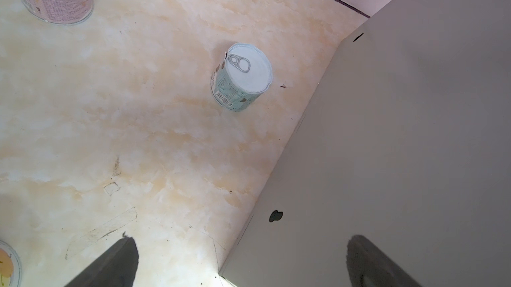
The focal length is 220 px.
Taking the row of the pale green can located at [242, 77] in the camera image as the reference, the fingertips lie below it.
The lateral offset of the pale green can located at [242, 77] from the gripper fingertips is 0.7 cm right.
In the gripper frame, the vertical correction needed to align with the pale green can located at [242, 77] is 0.5 cm up.
